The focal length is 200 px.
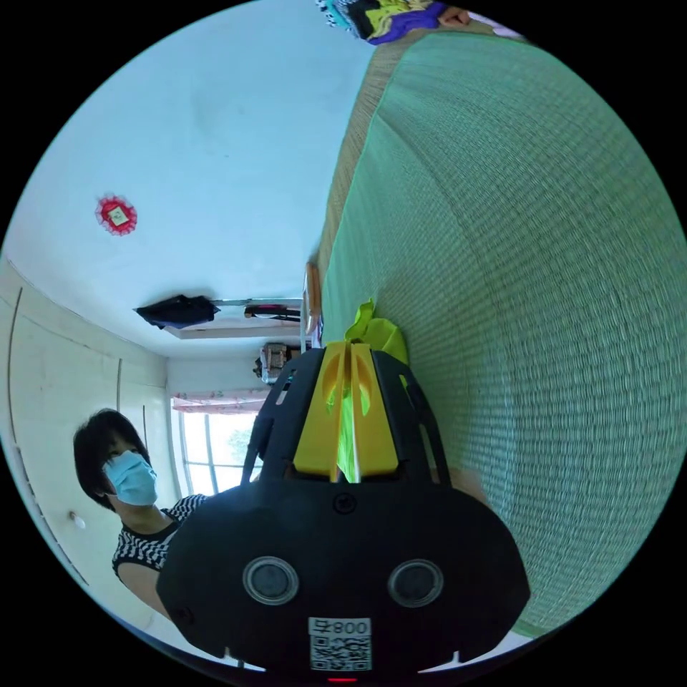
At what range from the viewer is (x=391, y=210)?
383 millimetres

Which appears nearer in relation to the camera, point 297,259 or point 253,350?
point 297,259

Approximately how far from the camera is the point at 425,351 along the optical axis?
1.019ft

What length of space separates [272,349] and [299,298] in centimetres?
182.3

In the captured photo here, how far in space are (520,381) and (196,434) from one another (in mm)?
6346

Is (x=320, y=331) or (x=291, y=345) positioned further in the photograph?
(x=291, y=345)

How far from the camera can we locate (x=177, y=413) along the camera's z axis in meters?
4.155

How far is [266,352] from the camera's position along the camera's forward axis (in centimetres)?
376.2

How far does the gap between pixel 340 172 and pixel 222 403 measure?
5.145 m

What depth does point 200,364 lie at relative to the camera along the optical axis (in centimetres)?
427.2

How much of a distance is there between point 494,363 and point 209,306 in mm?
2597

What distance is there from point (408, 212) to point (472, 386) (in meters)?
0.324

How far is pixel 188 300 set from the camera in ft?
6.212

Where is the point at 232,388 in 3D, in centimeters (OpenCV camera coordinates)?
(-280.3, 92.6, 439.5)

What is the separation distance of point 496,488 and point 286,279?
7.054ft

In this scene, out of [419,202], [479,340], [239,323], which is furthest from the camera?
[239,323]

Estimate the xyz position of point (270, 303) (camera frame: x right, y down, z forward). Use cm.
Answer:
(-94.6, -57.8, 230.0)

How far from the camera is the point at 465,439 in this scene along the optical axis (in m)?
0.217

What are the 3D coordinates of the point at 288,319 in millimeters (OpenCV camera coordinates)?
(-761, -400, 2496)

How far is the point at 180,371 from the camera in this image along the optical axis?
4.130m

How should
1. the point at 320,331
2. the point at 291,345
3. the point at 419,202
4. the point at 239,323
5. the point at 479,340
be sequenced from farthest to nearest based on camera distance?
1. the point at 291,345
2. the point at 239,323
3. the point at 320,331
4. the point at 419,202
5. the point at 479,340

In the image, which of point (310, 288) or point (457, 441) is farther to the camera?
point (310, 288)

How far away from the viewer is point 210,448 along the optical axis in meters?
4.282
